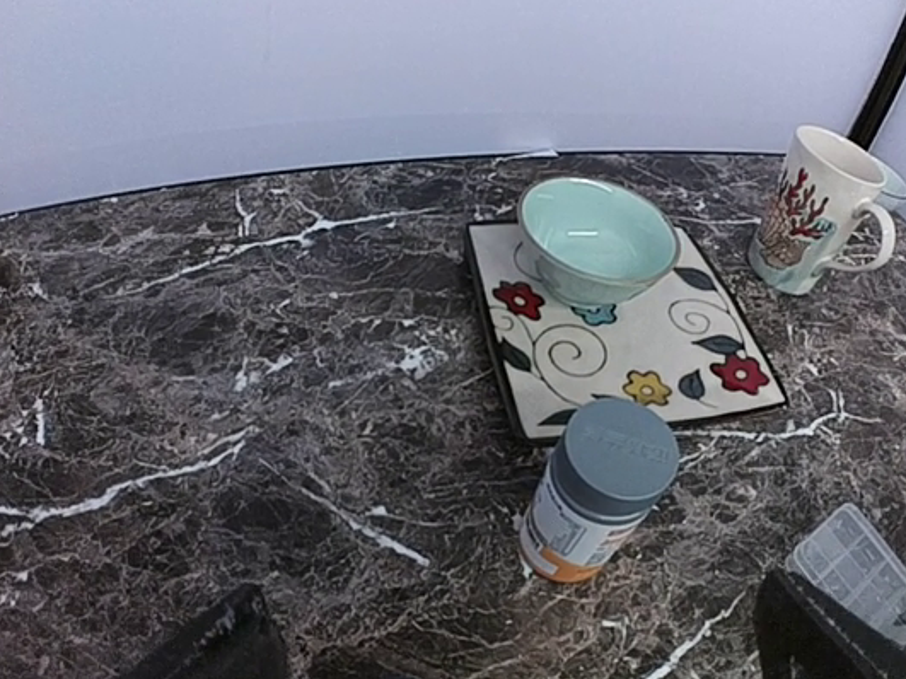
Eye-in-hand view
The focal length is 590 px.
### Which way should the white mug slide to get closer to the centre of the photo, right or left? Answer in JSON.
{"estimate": "left"}

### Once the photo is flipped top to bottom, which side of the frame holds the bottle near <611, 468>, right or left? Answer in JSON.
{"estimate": "right"}

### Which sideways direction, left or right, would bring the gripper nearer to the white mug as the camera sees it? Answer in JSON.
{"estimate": "right"}

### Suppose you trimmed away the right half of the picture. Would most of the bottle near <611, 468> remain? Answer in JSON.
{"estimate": "no"}

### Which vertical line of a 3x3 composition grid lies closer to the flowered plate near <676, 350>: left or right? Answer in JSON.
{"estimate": "right"}

